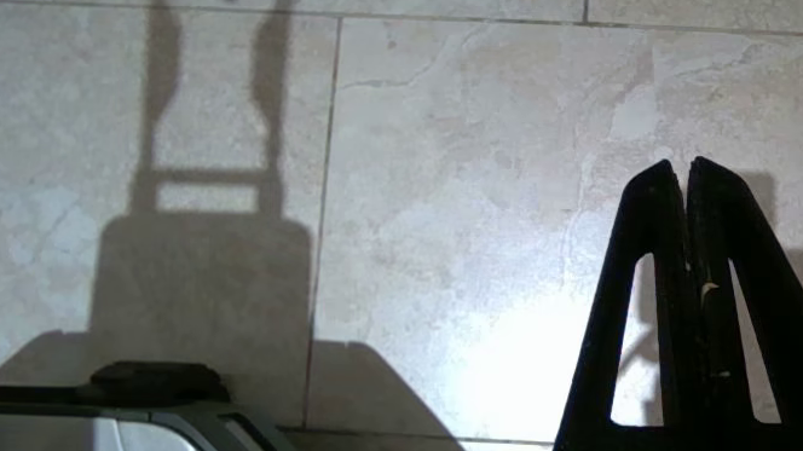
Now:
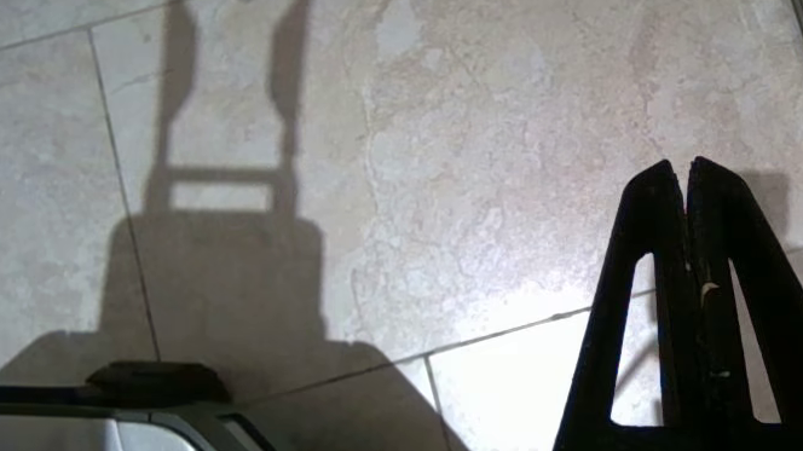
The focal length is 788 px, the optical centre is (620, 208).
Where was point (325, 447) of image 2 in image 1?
out of view
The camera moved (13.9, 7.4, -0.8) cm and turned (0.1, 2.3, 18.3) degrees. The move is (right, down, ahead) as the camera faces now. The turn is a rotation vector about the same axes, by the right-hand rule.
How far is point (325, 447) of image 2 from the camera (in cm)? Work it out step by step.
Same point in image 1: out of view, so can't triangulate
Estimated depth ≈ 58.5 cm
